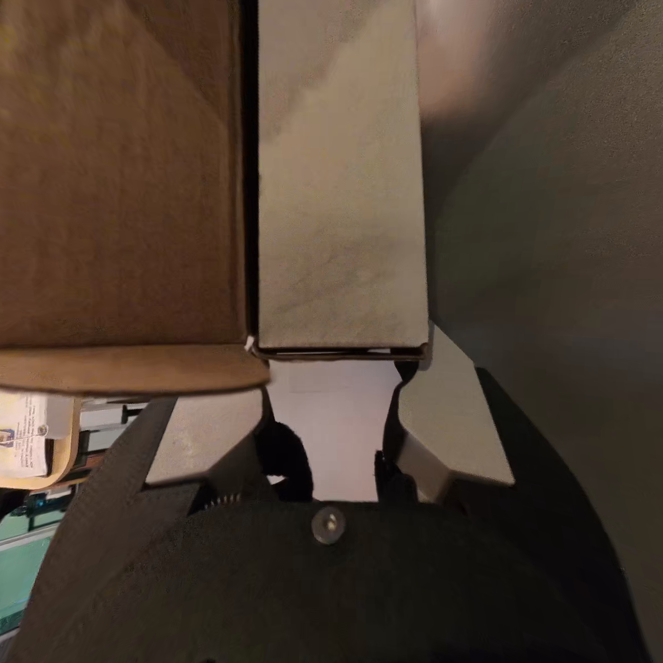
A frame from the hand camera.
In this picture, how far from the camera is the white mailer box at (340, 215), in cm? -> 7.5 centimetres
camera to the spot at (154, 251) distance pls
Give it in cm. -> 6.5 centimetres
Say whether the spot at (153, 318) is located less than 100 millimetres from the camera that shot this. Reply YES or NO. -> YES
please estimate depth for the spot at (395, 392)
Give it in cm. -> 8.1 centimetres
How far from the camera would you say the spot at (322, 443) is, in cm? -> 20.7 centimetres
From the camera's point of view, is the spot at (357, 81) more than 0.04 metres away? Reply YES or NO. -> YES
